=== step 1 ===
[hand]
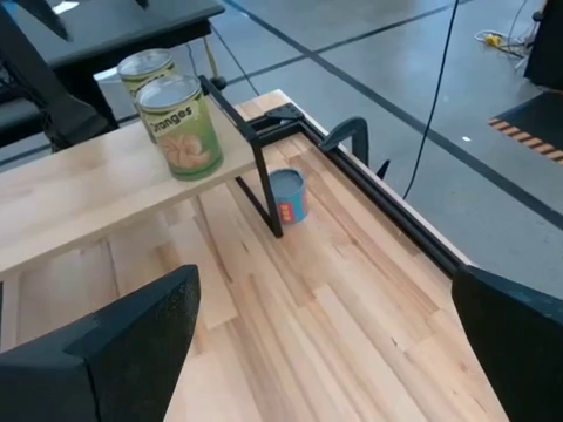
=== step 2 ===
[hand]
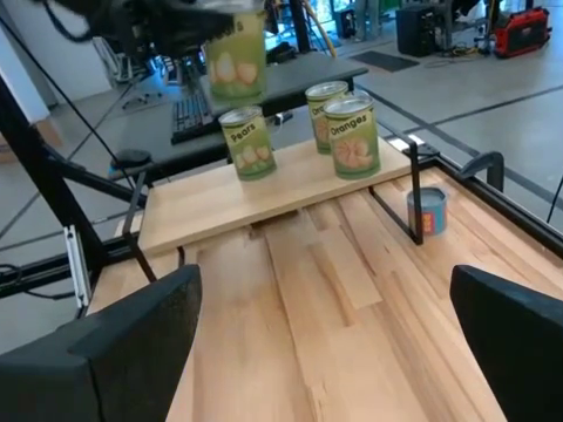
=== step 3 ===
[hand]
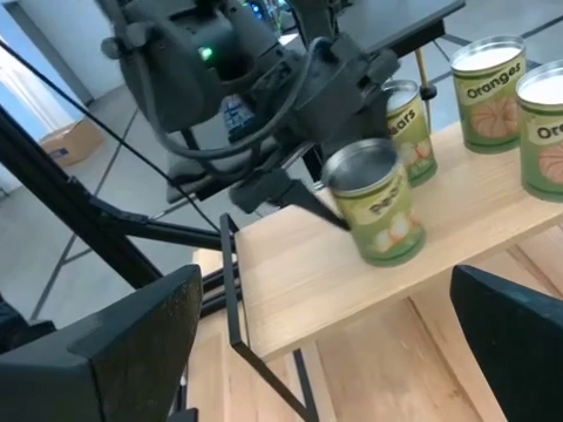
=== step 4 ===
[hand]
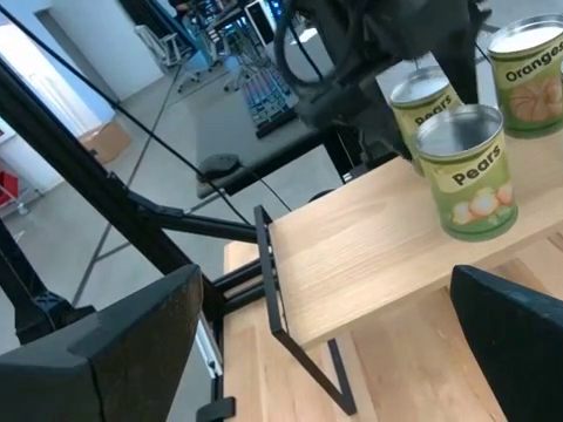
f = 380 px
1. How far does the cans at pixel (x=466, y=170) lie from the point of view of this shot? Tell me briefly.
11.3 inches, roughly.
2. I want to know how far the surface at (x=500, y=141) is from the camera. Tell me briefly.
11.1 inches from the camera.
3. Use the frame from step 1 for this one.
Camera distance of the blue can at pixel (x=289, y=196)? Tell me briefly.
Somewhere near 21.3 inches.
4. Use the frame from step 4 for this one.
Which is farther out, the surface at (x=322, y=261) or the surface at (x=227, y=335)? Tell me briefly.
the surface at (x=227, y=335)
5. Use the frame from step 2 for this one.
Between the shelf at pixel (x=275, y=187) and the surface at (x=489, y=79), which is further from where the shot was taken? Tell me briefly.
The surface at (x=489, y=79), by depth.
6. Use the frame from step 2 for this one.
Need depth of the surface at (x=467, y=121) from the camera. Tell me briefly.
116.5 inches, roughly.
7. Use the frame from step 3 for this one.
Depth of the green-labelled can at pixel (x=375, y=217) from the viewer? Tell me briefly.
Around 12.5 inches.
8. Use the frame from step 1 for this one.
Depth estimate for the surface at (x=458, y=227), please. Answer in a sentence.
The depth is 63.5 inches.
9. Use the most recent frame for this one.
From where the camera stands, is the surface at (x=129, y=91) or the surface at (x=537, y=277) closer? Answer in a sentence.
The nearer one is the surface at (x=537, y=277).
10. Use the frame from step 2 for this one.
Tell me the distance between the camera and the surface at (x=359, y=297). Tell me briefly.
Around 21.4 inches.
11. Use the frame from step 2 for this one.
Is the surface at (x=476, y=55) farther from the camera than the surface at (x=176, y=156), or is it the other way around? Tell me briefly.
The surface at (x=476, y=55), I'd say.
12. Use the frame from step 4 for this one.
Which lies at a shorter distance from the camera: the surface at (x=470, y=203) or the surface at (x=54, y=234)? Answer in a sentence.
The surface at (x=470, y=203) is in front.
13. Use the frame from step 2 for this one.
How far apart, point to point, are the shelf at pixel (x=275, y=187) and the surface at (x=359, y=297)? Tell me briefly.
Best guess: 8.0 inches.
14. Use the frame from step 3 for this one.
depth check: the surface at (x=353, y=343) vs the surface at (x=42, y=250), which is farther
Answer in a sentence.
The surface at (x=42, y=250) is more distant.
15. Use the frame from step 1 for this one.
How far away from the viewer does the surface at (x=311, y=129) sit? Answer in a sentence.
The surface at (x=311, y=129) sits about 28.4 inches away.
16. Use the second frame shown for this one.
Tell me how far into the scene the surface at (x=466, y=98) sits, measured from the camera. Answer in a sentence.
The surface at (x=466, y=98) sits about 133.0 inches away.
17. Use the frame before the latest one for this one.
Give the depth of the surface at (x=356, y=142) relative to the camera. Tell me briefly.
13.0 inches.
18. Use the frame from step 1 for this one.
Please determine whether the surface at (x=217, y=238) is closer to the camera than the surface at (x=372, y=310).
No.
